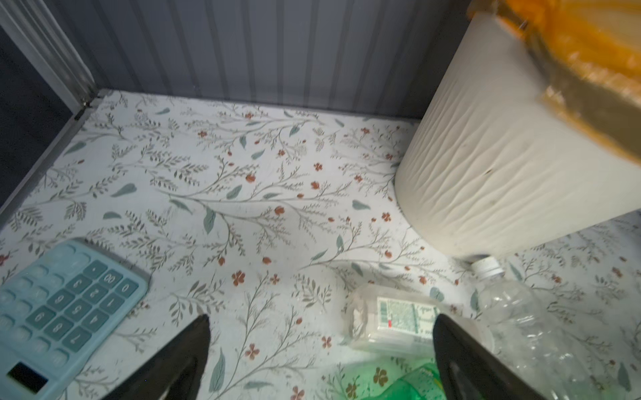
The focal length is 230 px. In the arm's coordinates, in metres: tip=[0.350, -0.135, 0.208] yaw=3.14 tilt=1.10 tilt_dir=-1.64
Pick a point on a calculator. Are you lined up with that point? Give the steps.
Calculator: pixel (70, 297)
Where the gripper would land if lowered vertically: (294, 359)
Offset right in the image ≈ -0.233 m
Offset up in the image ≈ 0.049 m
Image right, in the arm's axes = (cos(yaw), sin(yaw)) = (cos(3.14), sin(3.14)) = (-1.000, 0.002)
Image up, in the arm's axes = (-sin(yaw), cos(yaw)) = (-0.002, -1.000)
Move = offset right × image right + offset up × image up = -0.233 × (-1.000, 0.002) + 0.049 × (-0.002, -1.000) = (0.233, -0.049) m
New position = tip + move = (0.350, -0.135) + (0.233, -0.049) = (0.583, -0.184) m
Distance to move = √(0.233² + (-0.049)²) = 0.238 m
Lined up (within 0.02 m)? 0.238 ≥ 0.02, so no
